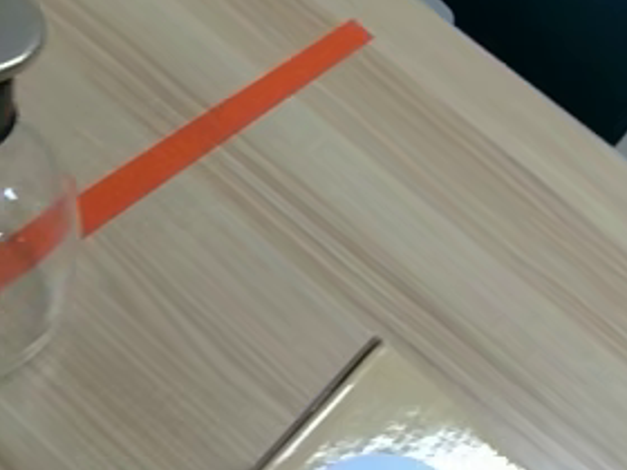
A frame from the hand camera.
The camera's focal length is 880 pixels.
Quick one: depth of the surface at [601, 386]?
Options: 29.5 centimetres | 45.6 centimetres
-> 45.6 centimetres
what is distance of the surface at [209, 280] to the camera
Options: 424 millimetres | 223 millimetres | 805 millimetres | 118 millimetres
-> 424 millimetres
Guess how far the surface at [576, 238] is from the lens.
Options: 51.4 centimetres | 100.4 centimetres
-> 51.4 centimetres
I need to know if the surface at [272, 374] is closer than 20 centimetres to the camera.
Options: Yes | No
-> No
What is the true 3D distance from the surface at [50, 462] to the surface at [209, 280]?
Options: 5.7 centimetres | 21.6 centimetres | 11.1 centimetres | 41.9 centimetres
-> 11.1 centimetres
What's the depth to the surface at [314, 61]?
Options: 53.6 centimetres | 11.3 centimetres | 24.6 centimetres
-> 53.6 centimetres
